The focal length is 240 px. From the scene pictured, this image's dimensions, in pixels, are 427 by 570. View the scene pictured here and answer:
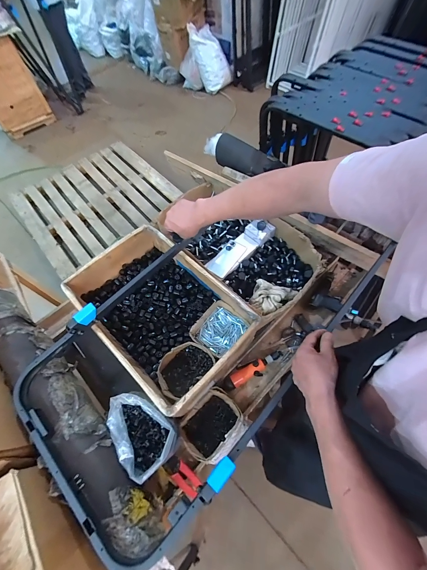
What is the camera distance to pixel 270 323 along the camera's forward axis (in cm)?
84.9

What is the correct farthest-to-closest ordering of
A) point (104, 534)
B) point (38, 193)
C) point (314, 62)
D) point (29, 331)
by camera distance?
point (38, 193)
point (314, 62)
point (29, 331)
point (104, 534)

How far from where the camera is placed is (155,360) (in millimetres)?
762

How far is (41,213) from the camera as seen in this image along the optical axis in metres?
1.98

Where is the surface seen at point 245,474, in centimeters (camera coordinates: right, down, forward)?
(15.3, 91.3, 118.0)

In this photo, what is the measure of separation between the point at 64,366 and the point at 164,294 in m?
0.36

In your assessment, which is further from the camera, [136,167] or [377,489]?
[136,167]

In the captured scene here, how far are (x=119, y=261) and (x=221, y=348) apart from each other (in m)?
0.47

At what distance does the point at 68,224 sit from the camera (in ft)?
6.17

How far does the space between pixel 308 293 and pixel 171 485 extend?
73.7 cm

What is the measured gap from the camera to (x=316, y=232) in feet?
2.66

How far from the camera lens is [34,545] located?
17.24 inches

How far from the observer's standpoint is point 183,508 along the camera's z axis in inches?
18.37

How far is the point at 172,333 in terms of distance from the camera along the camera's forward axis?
31.56 inches

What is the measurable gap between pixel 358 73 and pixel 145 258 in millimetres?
992

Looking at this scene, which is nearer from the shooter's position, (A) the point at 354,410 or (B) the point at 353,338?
(A) the point at 354,410

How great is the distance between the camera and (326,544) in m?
1.05

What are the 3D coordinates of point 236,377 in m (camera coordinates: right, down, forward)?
(0.074, 0.297, 0.786)

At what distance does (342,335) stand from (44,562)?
151.7 cm

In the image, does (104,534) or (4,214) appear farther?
(4,214)

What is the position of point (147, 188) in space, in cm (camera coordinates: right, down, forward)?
(-55.0, -80.6, 203.7)

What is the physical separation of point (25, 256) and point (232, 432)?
1932 mm

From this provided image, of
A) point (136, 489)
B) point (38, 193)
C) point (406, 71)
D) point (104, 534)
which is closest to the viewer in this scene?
point (104, 534)
